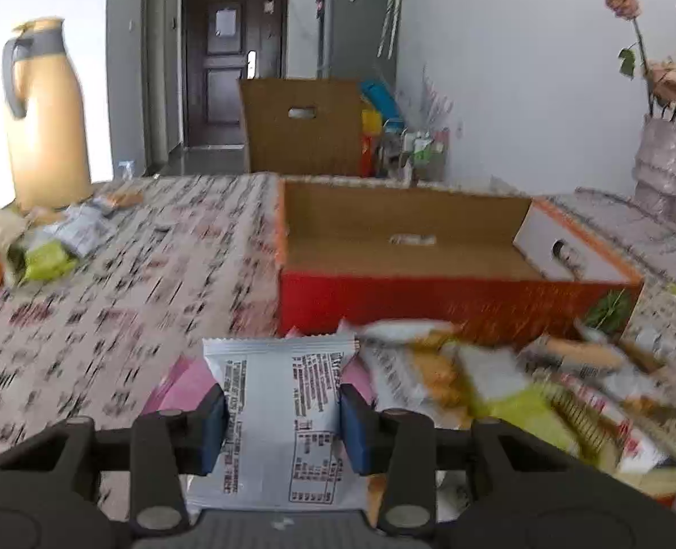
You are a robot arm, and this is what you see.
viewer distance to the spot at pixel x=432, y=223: 0.511 meters
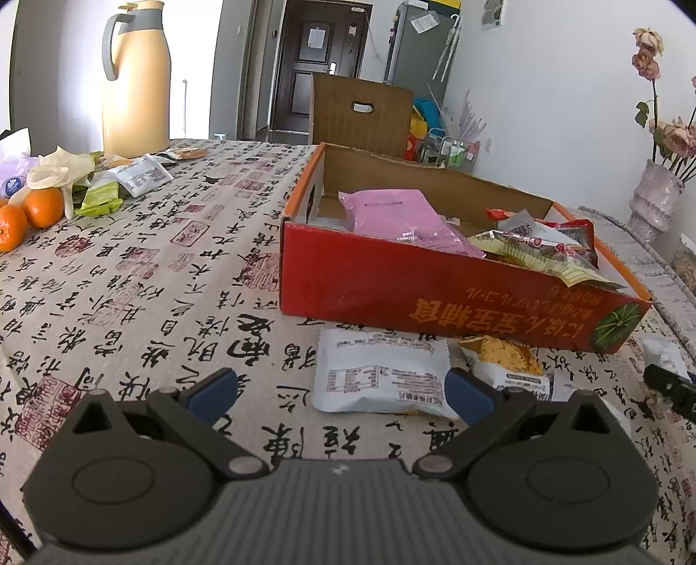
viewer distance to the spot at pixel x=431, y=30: 2.134 meters
